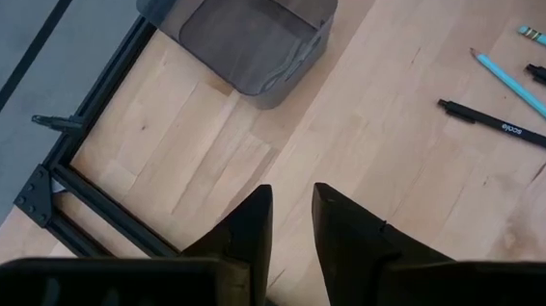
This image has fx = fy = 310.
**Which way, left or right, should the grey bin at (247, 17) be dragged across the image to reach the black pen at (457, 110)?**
Right

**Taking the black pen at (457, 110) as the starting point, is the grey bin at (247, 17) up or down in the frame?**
Up

